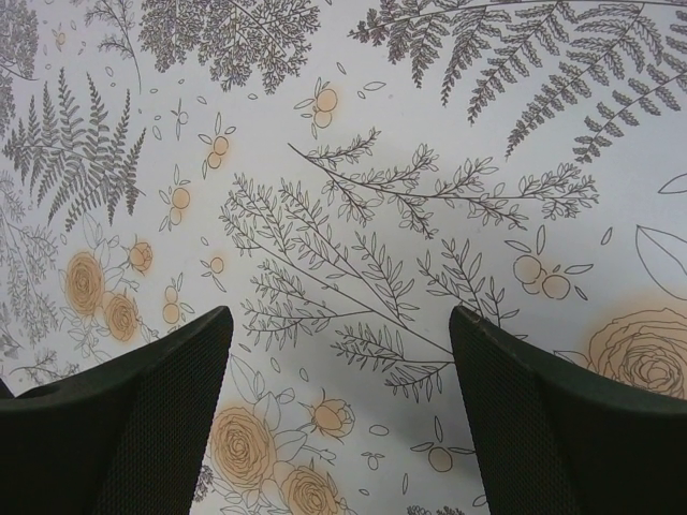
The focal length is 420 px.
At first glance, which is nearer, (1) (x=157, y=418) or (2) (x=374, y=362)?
(1) (x=157, y=418)

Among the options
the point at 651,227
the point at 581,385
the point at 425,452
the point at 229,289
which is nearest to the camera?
the point at 581,385

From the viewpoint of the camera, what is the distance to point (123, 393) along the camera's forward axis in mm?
78

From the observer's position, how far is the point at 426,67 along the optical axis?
157mm

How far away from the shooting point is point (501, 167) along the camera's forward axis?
0.476ft

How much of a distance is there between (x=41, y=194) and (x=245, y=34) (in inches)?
7.43

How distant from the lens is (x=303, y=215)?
183 mm

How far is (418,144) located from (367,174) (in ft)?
0.075

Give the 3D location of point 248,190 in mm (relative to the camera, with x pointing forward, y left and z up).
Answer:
(197, 45, 34)

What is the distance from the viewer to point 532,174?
0.140 meters

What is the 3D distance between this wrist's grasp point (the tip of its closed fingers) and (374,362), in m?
0.031

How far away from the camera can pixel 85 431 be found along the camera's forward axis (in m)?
0.067

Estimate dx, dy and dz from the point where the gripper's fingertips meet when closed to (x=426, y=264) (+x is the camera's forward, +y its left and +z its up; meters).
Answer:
(0.008, -0.032, 0.018)

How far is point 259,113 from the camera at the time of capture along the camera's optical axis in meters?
0.194

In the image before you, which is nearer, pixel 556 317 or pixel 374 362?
pixel 556 317

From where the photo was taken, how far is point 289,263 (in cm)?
18.7

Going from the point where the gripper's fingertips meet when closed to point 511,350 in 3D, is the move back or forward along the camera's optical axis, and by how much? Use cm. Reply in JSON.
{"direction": "back", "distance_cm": 4.8}

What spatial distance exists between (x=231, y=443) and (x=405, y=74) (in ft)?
0.601

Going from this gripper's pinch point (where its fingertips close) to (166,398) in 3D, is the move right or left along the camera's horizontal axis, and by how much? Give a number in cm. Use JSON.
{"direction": "left", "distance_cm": 3.9}

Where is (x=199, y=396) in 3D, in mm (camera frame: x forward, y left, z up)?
(116, 40, -37)

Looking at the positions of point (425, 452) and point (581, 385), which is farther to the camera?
point (425, 452)

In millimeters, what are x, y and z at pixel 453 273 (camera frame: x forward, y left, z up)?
(153, -40, -4)

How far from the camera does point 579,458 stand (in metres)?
0.068

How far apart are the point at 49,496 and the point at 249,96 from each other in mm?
176

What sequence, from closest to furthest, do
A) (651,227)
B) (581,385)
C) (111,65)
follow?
(581,385) < (651,227) < (111,65)

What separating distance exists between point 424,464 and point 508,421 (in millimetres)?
73
